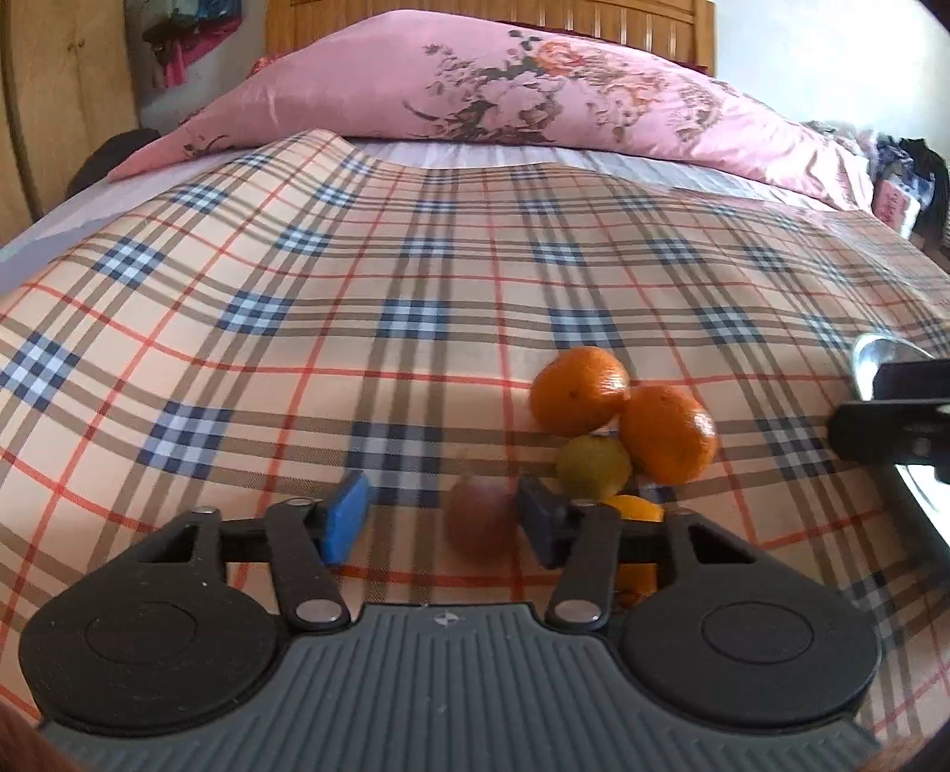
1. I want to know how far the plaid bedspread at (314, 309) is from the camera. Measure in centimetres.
25.9 centimetres
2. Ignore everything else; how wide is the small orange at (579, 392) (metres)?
0.042 metres
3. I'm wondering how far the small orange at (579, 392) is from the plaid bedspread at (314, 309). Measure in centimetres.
16.9 centimetres
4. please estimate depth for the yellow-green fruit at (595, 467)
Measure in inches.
6.0 inches
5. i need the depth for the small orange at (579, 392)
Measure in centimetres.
16.7 centimetres
